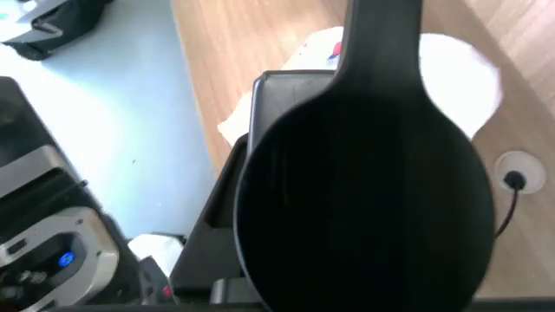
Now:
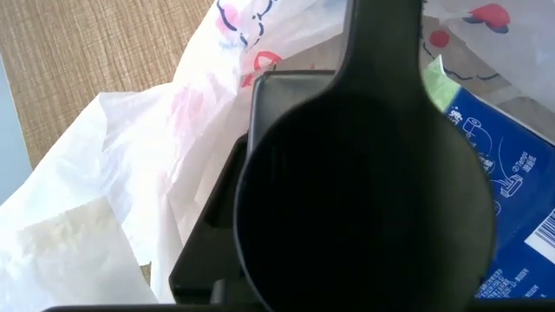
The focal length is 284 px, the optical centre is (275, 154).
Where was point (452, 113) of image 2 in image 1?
hidden
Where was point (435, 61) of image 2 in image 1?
hidden
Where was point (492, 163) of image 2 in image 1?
hidden
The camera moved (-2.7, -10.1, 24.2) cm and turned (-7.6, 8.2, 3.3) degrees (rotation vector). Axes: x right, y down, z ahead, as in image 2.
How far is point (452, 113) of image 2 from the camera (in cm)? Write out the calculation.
Match in image 1: hidden, so can't triangulate
Estimated depth ≈ 13.4 cm
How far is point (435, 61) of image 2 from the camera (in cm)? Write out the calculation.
Match in image 1: hidden, so can't triangulate
Estimated depth ≈ 15.9 cm
